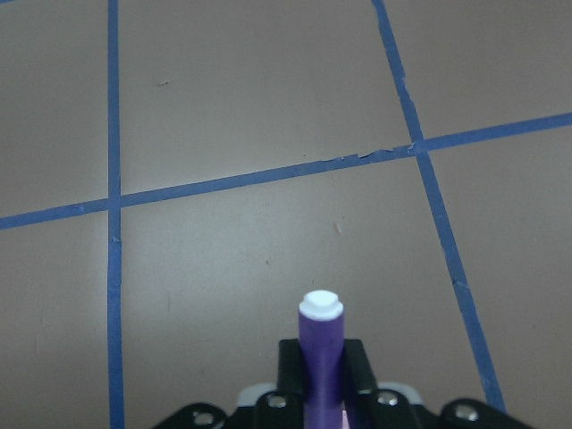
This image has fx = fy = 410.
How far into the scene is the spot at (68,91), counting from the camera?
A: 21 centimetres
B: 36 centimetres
B
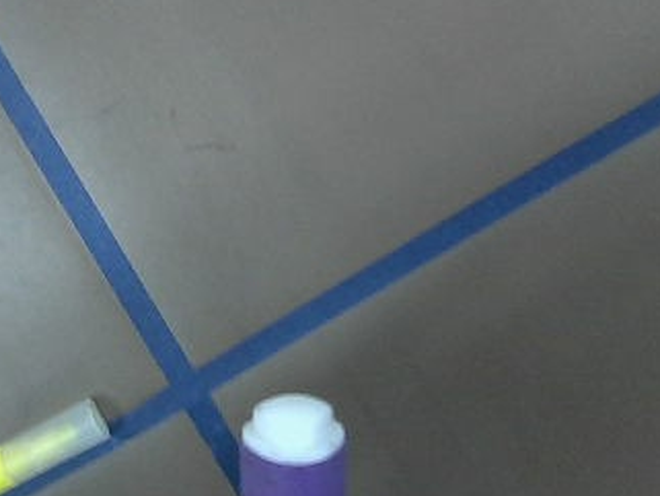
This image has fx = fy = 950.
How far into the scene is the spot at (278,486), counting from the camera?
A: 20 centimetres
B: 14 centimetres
B
